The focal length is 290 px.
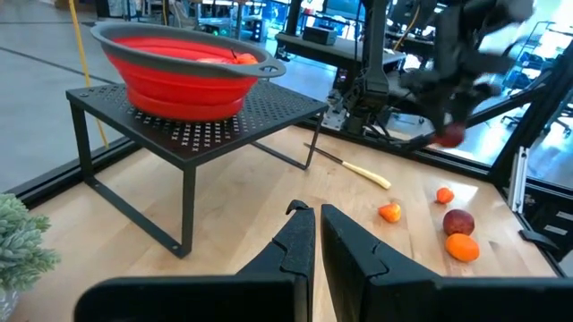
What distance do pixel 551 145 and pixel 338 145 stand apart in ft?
13.765

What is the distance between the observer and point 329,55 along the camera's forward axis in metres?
1.128

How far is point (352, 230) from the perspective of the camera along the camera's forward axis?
0.082m

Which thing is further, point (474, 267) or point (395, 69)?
point (395, 69)

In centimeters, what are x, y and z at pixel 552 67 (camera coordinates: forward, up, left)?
(56.8, 19.1, -52.3)

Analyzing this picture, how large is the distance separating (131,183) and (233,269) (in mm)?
216

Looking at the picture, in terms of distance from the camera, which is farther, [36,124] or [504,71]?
[36,124]

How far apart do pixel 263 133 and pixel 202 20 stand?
450.8cm

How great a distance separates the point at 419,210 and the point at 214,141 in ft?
1.304

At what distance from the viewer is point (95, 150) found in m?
0.461

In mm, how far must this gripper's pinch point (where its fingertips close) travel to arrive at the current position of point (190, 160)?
197

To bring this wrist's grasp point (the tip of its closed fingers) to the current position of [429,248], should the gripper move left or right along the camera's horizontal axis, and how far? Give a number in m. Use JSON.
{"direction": "right", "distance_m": 0.205}

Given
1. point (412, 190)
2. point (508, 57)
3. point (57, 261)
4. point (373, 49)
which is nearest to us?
point (57, 261)

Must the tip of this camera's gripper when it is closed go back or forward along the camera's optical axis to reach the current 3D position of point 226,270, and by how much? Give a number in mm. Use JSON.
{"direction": "forward", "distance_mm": 226}

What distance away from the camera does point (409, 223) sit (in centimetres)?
48.6

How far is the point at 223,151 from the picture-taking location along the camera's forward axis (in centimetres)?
31.5

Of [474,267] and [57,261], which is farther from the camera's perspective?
[474,267]

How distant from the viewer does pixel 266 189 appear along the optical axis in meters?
0.490

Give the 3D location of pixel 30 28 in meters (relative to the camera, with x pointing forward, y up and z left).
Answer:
(3.990, 1.889, 3.580)

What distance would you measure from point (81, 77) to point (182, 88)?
11.309 ft

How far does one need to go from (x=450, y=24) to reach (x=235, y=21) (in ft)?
15.680

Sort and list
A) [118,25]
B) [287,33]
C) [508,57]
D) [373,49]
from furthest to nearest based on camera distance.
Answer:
[287,33]
[373,49]
[508,57]
[118,25]

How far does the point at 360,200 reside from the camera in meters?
0.516

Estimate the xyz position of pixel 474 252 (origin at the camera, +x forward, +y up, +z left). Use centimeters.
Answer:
(41.6, -12.9, -26.9)

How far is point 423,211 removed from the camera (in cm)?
52.7

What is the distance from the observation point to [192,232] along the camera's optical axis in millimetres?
323

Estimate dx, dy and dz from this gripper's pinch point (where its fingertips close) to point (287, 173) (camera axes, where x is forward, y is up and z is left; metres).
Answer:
(0.440, 0.002, 0.012)
